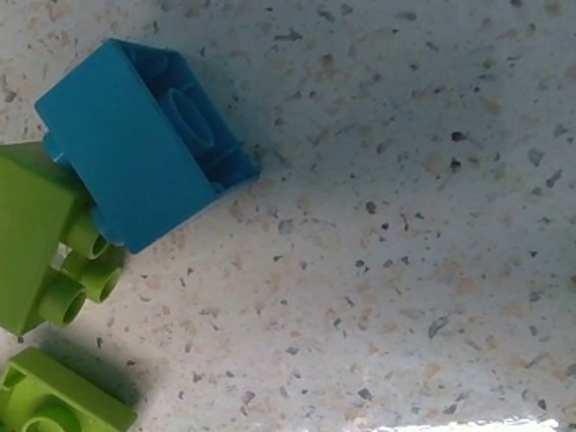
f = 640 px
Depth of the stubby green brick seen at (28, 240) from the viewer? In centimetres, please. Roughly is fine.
11 centimetres

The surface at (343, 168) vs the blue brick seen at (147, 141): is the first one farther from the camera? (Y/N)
Y

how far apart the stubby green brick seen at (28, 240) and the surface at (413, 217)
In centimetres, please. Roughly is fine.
7 centimetres

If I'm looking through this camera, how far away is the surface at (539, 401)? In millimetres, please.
131 millimetres

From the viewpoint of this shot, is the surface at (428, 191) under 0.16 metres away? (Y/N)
Y

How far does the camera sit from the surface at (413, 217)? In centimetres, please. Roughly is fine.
13 centimetres

